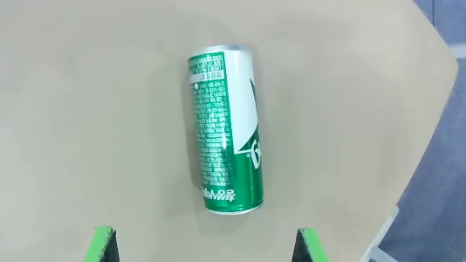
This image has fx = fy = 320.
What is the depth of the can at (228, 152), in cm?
24.6
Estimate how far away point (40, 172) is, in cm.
26.5
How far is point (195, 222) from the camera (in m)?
0.297
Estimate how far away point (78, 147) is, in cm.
26.8
